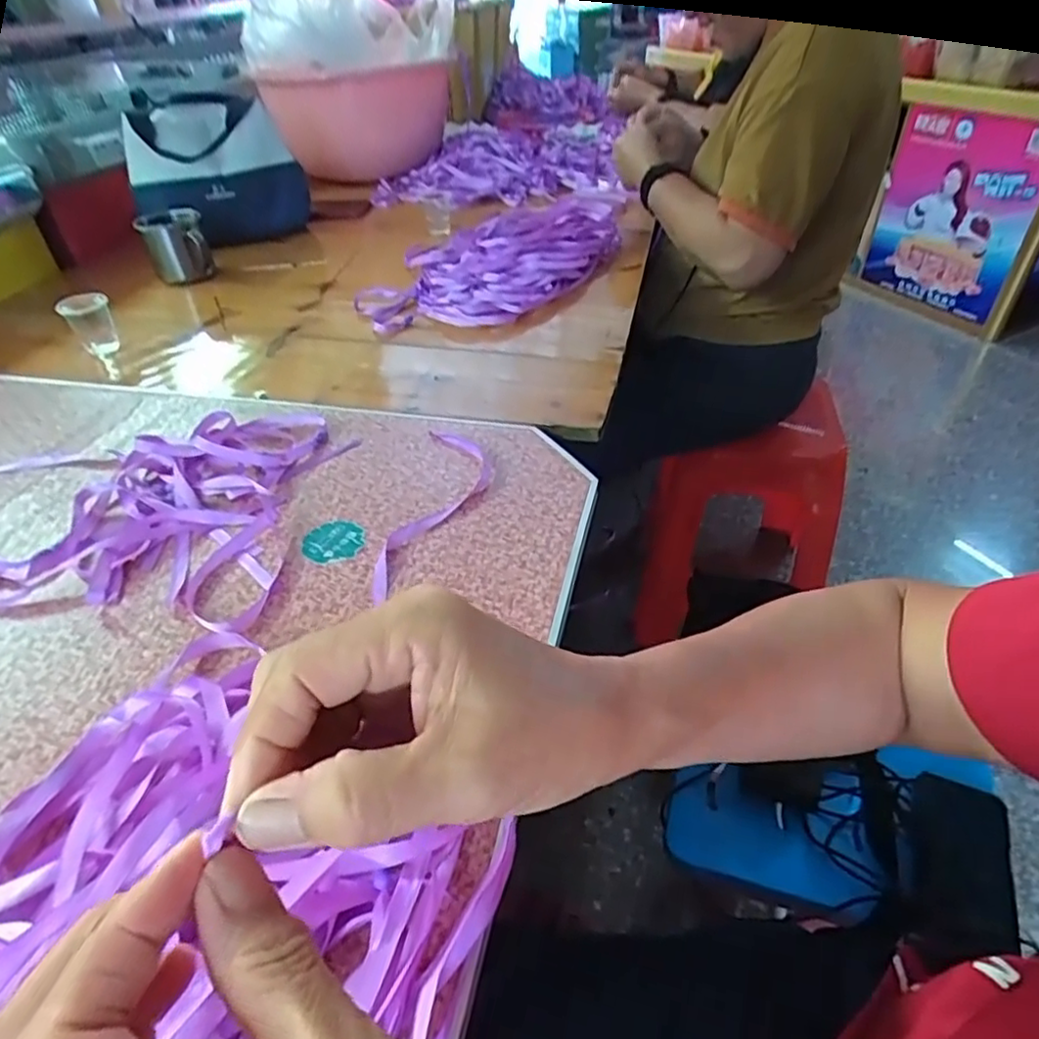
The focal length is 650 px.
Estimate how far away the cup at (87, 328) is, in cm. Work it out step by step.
Endpoints: (83, 292), (100, 357)
Real size ≈ 7.8 cm
Size in pixels = √((100 − 83)² + (357 − 292)²) = 67 px
Distance from the camera = focal length × real size / size in pixels = 650 × 7.8 / 67 = 75.7 cm
